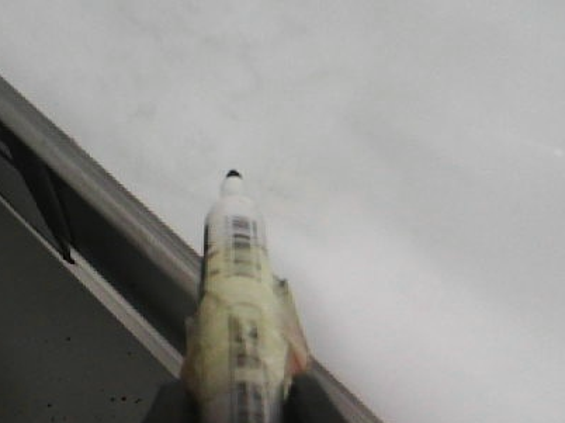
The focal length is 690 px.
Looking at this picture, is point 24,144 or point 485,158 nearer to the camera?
point 485,158

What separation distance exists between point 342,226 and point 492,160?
63 millimetres

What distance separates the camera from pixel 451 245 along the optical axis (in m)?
0.249

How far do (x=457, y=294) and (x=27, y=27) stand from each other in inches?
9.72

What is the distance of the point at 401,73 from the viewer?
247 millimetres

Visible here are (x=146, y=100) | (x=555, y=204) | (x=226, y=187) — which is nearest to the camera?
(x=226, y=187)

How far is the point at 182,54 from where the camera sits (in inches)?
11.75

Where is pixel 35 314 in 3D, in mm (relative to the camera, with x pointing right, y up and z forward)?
(-433, -180, 1184)

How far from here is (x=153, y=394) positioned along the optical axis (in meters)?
1.125

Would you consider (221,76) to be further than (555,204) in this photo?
Yes

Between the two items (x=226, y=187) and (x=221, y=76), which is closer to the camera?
(x=226, y=187)

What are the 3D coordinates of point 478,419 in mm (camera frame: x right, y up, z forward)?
(72, -77, 256)

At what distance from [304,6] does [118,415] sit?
0.973 meters

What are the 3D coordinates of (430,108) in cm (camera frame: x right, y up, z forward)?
(5.1, 3.5, 24.4)

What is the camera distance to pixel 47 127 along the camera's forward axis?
35.3cm

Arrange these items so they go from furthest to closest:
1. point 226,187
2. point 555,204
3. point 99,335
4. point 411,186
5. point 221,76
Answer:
1. point 99,335
2. point 221,76
3. point 411,186
4. point 555,204
5. point 226,187

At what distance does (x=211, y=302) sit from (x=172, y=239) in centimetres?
19.8

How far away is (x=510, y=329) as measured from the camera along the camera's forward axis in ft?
0.796

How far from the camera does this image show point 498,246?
0.786ft

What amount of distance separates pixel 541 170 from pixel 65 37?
0.747 feet

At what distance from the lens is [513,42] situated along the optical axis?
8.85 inches

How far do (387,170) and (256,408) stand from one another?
0.166 m

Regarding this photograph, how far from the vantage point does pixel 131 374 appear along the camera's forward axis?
3.736 feet
